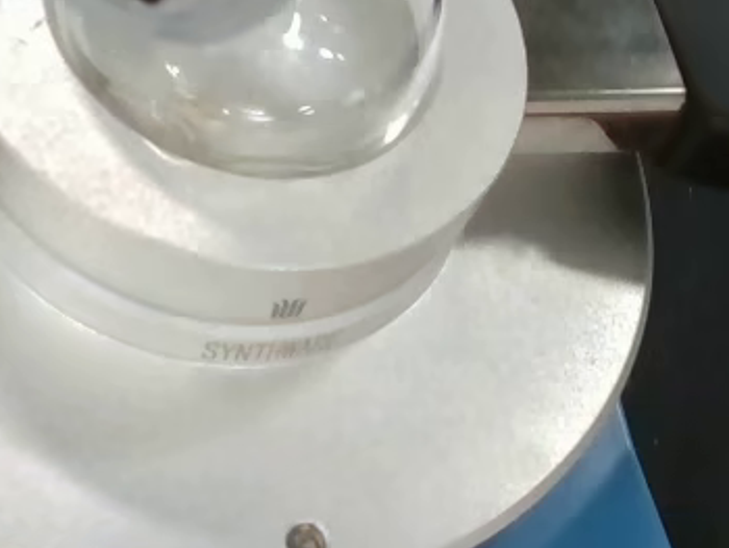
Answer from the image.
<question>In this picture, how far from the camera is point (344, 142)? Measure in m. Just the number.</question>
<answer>0.165</answer>
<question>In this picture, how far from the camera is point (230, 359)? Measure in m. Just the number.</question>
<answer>0.174</answer>
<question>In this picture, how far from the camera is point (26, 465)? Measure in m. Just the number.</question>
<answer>0.162</answer>
